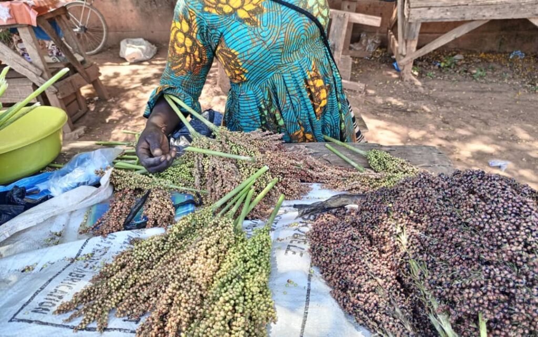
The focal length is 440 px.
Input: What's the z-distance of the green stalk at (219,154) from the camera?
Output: Around 39.6 inches.
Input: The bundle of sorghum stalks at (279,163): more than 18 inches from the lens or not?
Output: Yes.
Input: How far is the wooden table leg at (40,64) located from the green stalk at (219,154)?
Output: Around 88.6 inches.
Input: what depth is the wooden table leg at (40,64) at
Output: Around 107.4 inches.
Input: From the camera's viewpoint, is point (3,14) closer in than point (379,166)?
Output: No.
